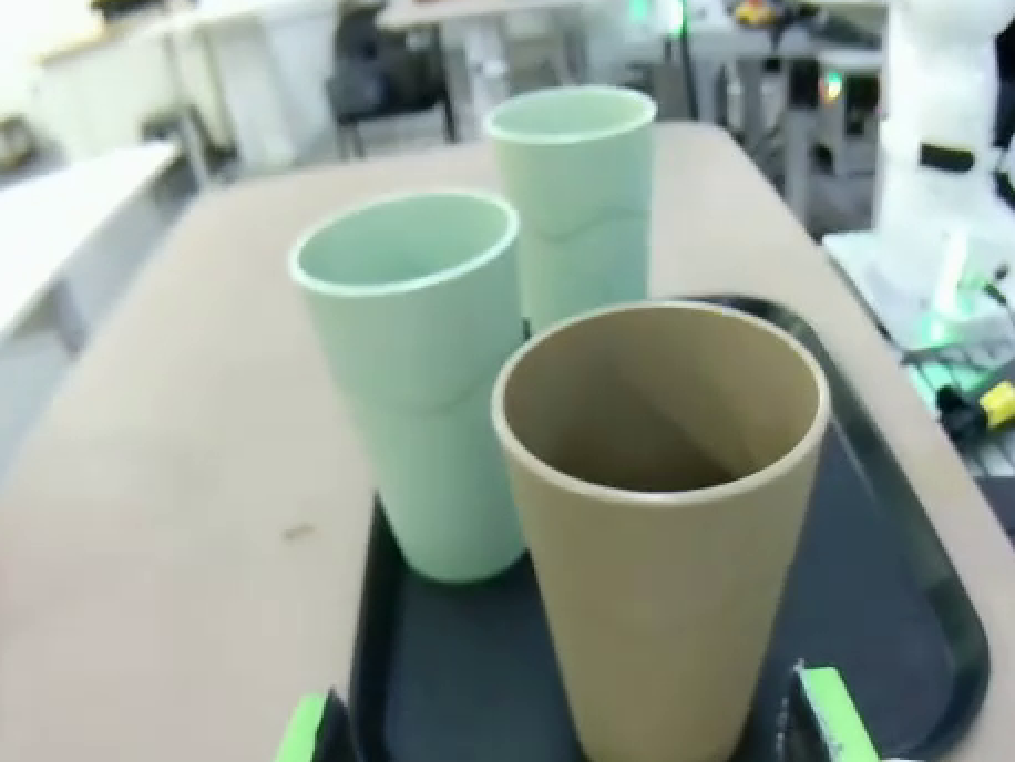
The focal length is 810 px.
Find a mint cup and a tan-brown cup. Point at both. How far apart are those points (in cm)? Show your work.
Mint cup: pixel (417, 351), depth: about 28.2 cm
Tan-brown cup: pixel (659, 424), depth: about 25.8 cm
Difference across the image: about 8.4 cm
Depth difference = 28.2 - 25.8 = 2.4 cm
Distance = sqrt(difference across the image^2 + depth difference^2) = sqrt(8.4^2 + 2.4^2) = 8.7 cm
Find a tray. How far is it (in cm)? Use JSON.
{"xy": [462, 734], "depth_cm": 30.9}
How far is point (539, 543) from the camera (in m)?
0.209
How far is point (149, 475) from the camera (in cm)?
47.1
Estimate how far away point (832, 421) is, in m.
0.426
